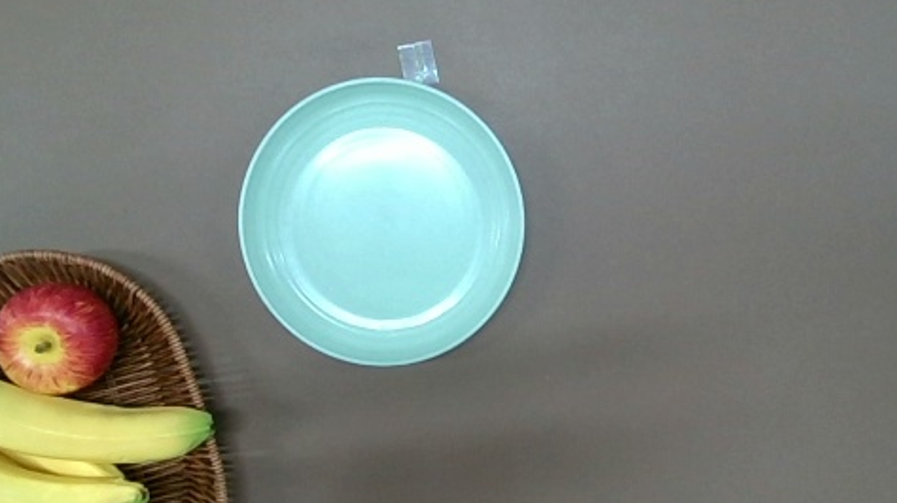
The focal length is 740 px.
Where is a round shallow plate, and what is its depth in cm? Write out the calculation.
Location: (381, 199)
Endpoints: (239, 222), (523, 222)
Size in the image = 523 - 239 = 284 px
Physical size ≈ 19.6 cm
Distance from the camera = focal length · physical size / size in the image = 740 · 19.6 / 284 = 51.1 cm
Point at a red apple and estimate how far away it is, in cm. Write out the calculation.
Location: (53, 329)
Endpoints: (55, 282), (55, 394)
Size in the image = 394 - 282 = 112 px
Physical size ≈ 7.4 cm
Distance from the camera = focal length · physical size / size in the image = 740 · 7.4 / 112 = 48.9 cm
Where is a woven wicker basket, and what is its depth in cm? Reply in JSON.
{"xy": [150, 373], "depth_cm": 53.8}
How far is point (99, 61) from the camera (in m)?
0.508
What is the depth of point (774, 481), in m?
0.559
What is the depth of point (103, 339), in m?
0.495
